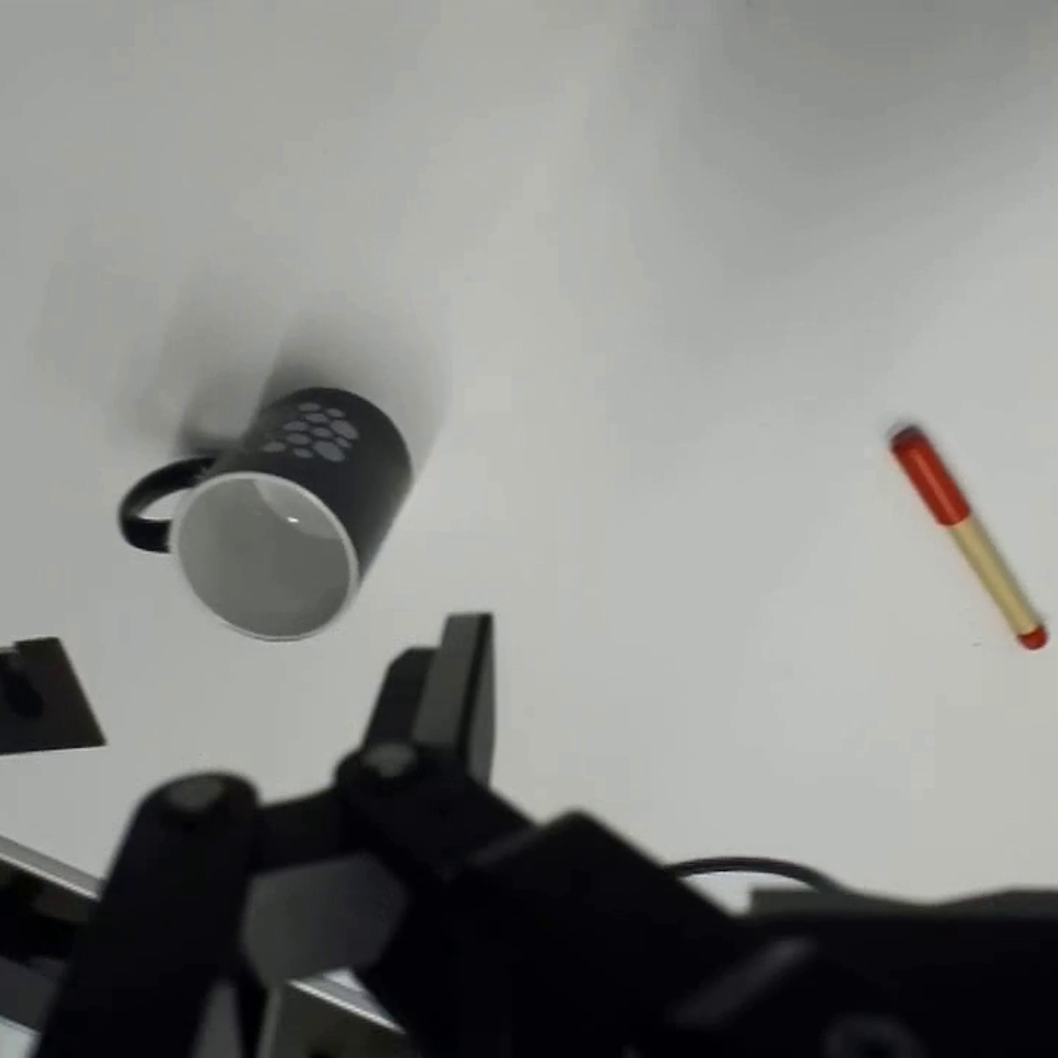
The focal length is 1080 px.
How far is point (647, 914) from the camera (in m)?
0.087
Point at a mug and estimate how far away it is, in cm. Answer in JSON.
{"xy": [271, 534], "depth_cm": 52.1}
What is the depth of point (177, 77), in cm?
45.9
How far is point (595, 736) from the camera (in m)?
0.598
